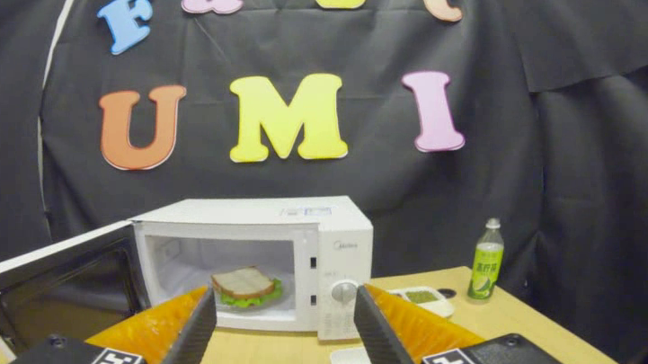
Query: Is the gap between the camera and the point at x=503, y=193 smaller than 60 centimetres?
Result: Nope.
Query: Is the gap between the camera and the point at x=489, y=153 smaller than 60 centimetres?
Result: Nope.
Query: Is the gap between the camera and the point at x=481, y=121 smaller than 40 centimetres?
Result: Nope.
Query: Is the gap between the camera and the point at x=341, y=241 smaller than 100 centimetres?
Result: Yep.
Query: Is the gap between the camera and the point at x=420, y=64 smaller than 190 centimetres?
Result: Yep.
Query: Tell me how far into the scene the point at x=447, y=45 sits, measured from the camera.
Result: 0.858 metres.
